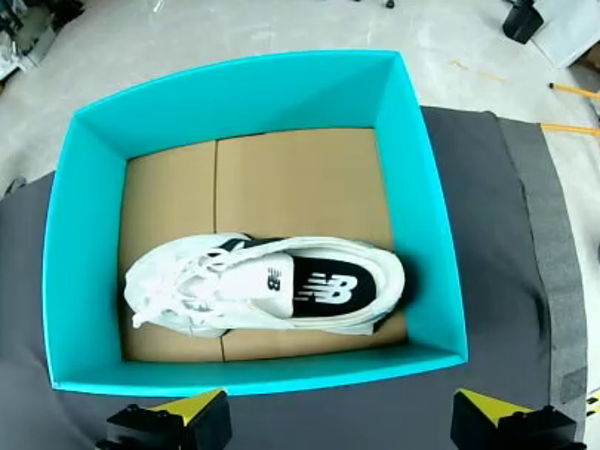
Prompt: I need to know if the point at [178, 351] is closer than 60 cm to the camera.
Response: Yes.

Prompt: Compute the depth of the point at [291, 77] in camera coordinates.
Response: 30.7 cm.

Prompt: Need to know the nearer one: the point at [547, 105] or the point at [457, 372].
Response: The point at [457, 372].

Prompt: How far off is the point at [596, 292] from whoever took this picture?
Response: 100.6 cm.

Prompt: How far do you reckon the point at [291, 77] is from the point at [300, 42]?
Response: 141.7 cm.

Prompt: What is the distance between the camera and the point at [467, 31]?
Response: 153.9 cm.

